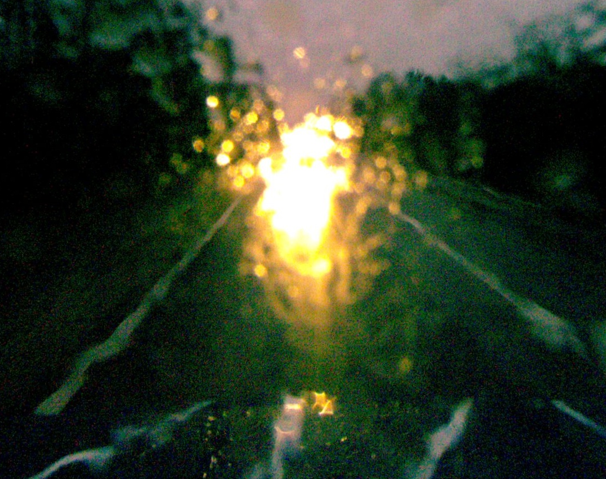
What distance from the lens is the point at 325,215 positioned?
1061cm

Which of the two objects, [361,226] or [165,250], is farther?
[361,226]

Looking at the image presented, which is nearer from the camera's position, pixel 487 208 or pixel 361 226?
pixel 361 226

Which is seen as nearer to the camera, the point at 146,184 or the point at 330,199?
the point at 330,199

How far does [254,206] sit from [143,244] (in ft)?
11.9

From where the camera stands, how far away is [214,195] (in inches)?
648

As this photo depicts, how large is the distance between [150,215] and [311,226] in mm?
4906

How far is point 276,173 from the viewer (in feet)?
73.9

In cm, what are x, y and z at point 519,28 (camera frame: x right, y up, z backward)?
(3224, 3118, -7302)

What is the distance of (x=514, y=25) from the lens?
74.8m

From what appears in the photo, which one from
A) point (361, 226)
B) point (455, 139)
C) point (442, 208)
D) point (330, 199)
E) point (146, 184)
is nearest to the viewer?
point (361, 226)

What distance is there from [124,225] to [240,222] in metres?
2.93

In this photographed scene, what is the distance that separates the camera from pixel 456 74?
2964cm

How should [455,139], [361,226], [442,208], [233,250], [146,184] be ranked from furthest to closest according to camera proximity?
[455,139] → [146,184] → [442,208] → [361,226] → [233,250]

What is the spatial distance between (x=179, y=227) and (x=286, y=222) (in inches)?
92.7

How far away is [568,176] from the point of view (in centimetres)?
1949

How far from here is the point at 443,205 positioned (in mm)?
11805

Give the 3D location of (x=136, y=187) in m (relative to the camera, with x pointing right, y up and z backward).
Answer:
(-6.11, 1.89, -18.76)

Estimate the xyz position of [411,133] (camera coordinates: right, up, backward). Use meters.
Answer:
(9.95, 9.66, -46.79)

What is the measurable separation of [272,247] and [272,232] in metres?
1.28

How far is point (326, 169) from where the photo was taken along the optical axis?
23.6 metres

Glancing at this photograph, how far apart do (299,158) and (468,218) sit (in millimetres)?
18314

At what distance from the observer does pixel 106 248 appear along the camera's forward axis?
913 cm
